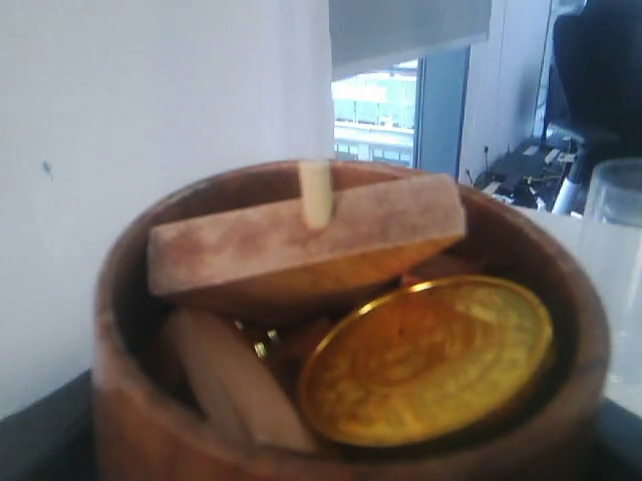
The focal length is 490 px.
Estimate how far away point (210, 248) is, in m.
0.085
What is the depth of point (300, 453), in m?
0.066
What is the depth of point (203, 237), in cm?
8.6
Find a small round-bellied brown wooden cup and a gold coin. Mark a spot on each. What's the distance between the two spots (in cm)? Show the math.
Small round-bellied brown wooden cup: at (150, 438), depth ≈ 6.3 cm
Gold coin: at (435, 355), depth ≈ 8.5 cm
Difference in the image plane ≈ 4.1 cm
Depth difference = 8.5 − 6.3 = 2.2 cm
Distance = √(difference in the image plane² + depth difference²) = √(4.1² + 2.2²) = 4.7 cm
